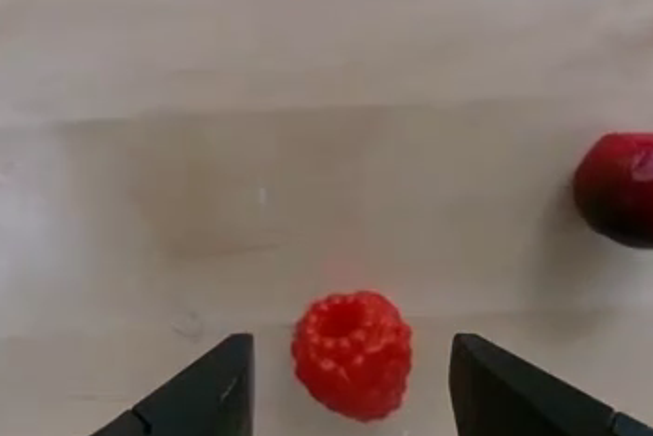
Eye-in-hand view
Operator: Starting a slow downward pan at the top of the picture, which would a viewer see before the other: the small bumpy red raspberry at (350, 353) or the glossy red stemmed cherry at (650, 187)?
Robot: The glossy red stemmed cherry.
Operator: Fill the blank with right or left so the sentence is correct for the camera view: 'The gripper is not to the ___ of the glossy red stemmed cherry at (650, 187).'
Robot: Right.
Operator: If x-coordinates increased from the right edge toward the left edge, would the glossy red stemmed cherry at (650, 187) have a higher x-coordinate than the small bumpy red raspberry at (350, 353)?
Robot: No.
